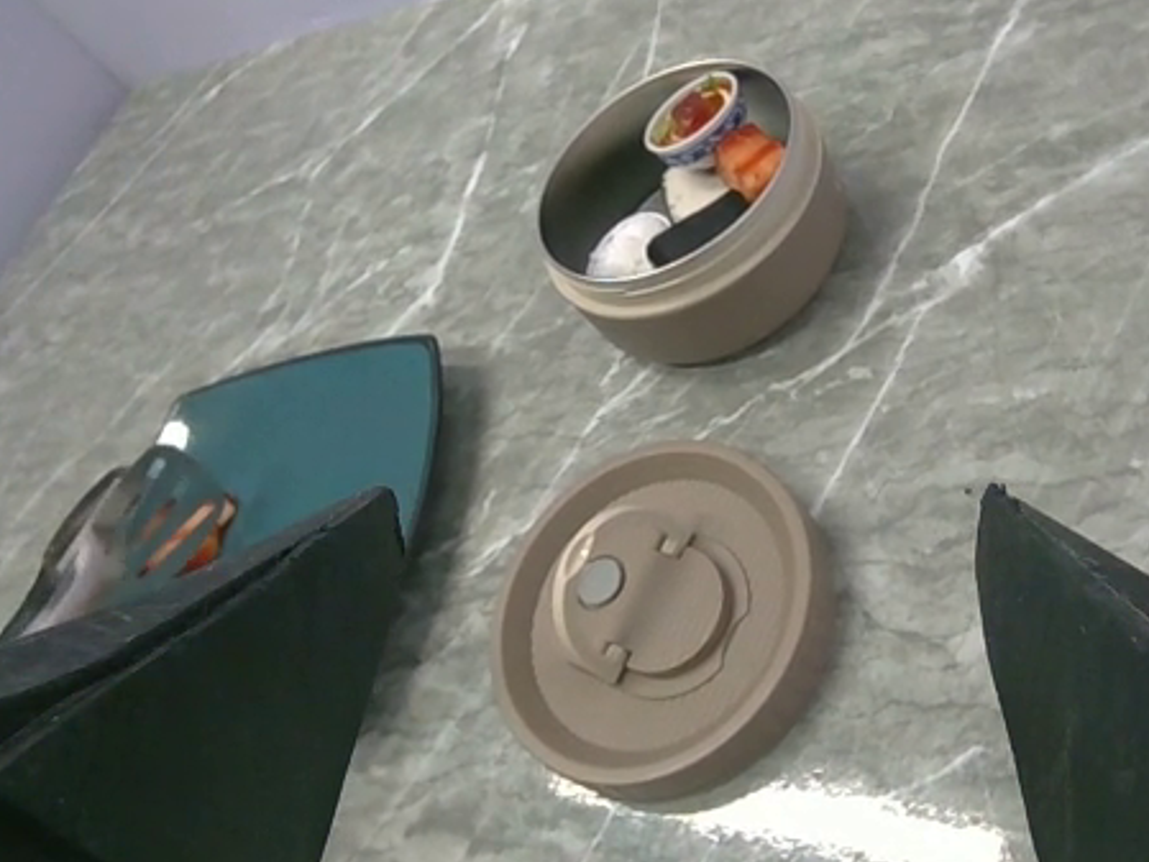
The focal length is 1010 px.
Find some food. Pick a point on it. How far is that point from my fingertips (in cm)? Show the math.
Where the fingertips would meet: at (681, 515), depth ≈ 14.9 cm
Food: at (745, 154), depth ≈ 36.4 cm
Forward = object depth − fingertip depth = 36.4 − 14.9 = 21.5 cm
Right of the fingertips ≈ 1.6 cm
Down from the fingertips ≈ -10.4 cm
Distance = √(forward² + right² + down²) = √(21.5² + 1.6² + (-10.4)²) = 23.9 cm
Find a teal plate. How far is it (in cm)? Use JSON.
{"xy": [303, 433], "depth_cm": 44.7}
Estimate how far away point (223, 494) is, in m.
0.451
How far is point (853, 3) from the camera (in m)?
0.471
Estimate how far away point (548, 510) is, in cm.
35.6
